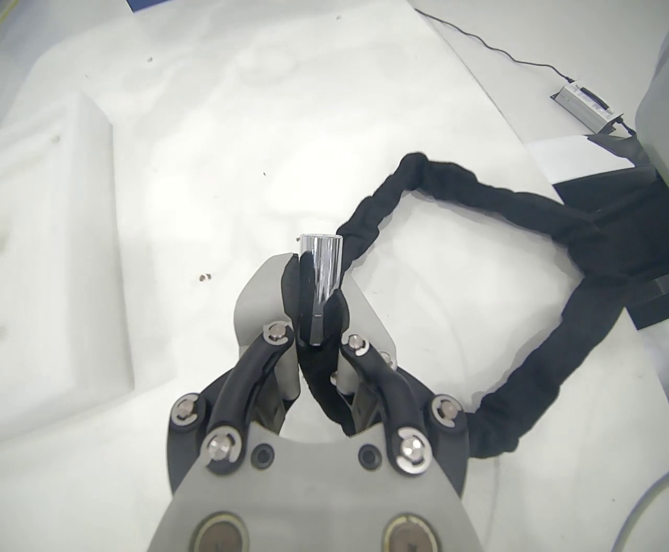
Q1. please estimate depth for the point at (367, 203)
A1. 181 mm

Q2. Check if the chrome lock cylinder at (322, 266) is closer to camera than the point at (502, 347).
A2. yep

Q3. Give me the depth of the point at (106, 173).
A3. 232 mm

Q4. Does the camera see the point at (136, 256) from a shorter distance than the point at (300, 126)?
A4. yep

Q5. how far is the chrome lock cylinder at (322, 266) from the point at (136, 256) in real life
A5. 178 mm

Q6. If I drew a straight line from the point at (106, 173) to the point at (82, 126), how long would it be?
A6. 49 mm

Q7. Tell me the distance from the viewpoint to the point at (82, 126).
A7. 221 mm

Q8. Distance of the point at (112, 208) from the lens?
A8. 221 mm

